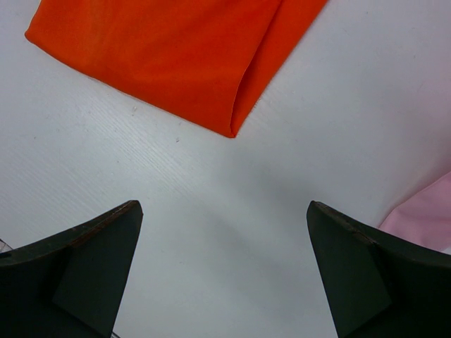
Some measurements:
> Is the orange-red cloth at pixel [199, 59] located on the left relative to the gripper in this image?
Yes.
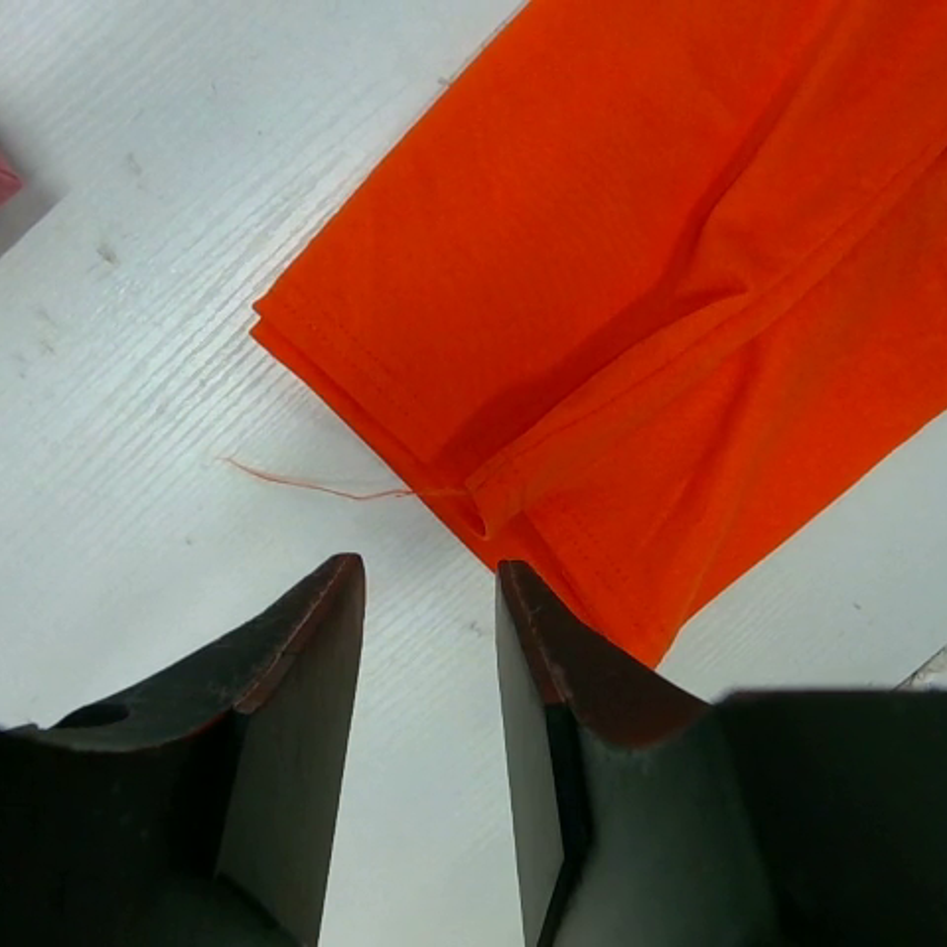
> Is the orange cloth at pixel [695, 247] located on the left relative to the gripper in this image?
No.
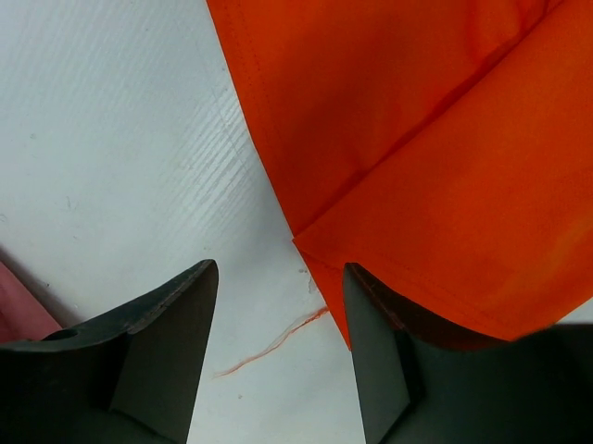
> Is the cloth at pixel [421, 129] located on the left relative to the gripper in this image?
No.
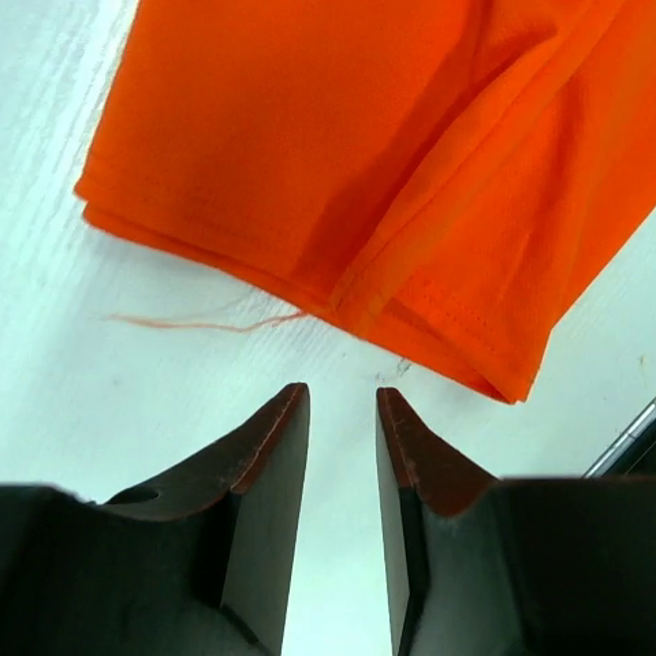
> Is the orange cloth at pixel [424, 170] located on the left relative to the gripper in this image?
No.
